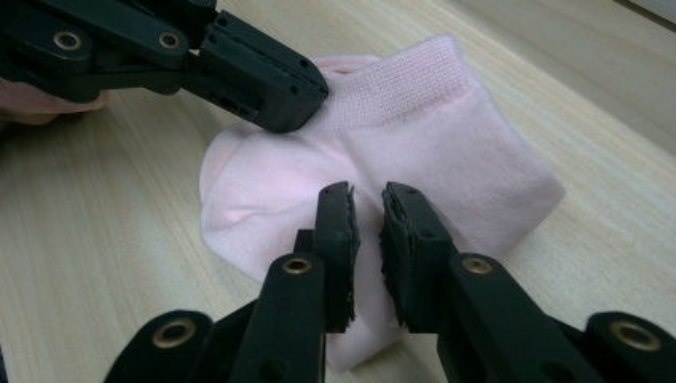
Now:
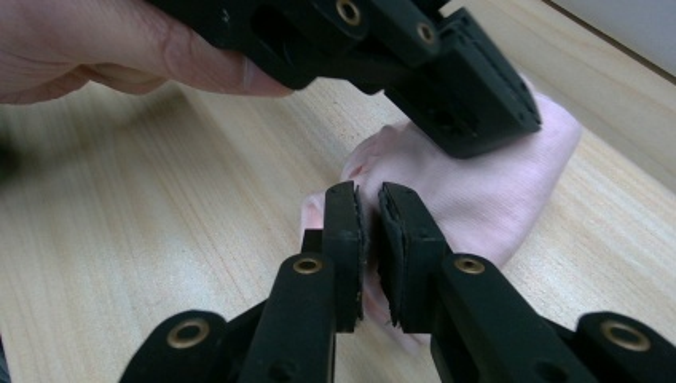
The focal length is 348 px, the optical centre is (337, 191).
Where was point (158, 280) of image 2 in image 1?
[134, 267]
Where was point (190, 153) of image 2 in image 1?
[164, 144]
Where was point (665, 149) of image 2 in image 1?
[656, 103]
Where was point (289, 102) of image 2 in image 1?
hidden
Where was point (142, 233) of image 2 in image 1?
[120, 223]
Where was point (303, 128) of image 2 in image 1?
hidden
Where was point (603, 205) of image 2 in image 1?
[584, 168]
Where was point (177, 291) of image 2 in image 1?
[151, 277]
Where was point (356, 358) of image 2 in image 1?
hidden
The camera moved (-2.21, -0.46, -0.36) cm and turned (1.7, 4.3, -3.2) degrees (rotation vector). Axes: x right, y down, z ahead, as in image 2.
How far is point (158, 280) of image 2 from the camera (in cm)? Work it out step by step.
Same point in image 1: (134, 267)
Lens distortion: small
Corrected for the turn = (134, 267) rotated by (-1.7, -4.3, 3.2) degrees = (91, 269)
Disparity in x = 91 - 158 = -67 px
Pixels from centre = 91 - 337 = -246 px
Depth = (focal length · move right - pixels from centre · move ahead) / disparity = (348 · (-2.21) - (-246) · (-0.36)) / (-67) = (-769.08 - 88.56) / (-67) = -857.64 / (-67) = 12.8 cm
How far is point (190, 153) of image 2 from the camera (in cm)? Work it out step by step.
Same point in image 1: (164, 144)
Lens distortion: small
Corrected for the turn = (164, 144) rotated by (-1.7, -4.3, 3.2) degrees = (134, 142)
Disparity in x = 134 - 190 = -56 px
Pixels from centre = 134 - 337 = -203 px
Depth = (focal length · move right - pixels from centre · move ahead) / disparity = (348 · (-2.21) - (-203) · (-0.36)) / (-56) = (-769.08 - 73.08) / (-56) = -842.16 / (-56) = 15.0 cm
